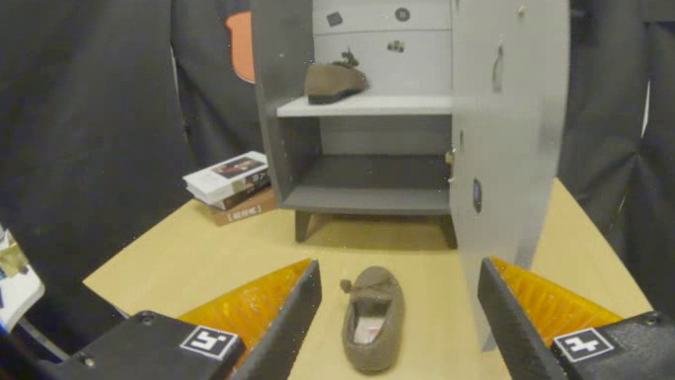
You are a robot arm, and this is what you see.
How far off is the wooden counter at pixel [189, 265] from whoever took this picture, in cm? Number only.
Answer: 68.3
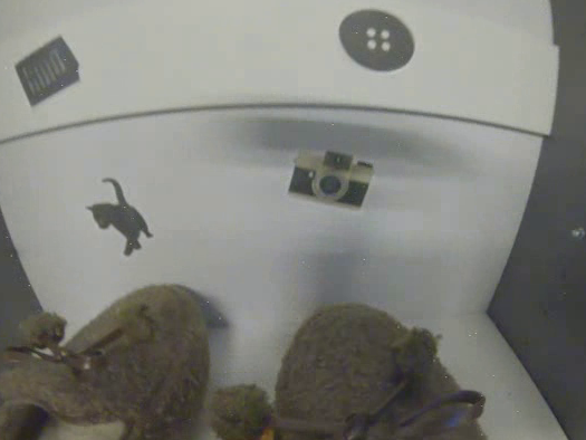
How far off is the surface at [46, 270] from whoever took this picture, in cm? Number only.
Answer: 20.9
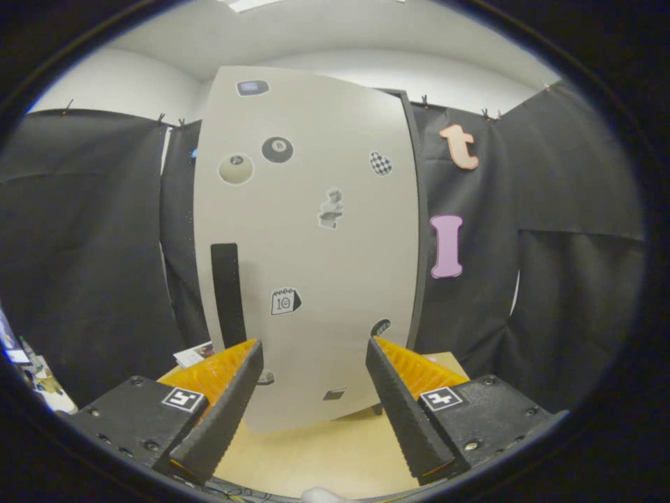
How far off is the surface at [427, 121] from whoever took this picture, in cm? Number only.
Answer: 82.5
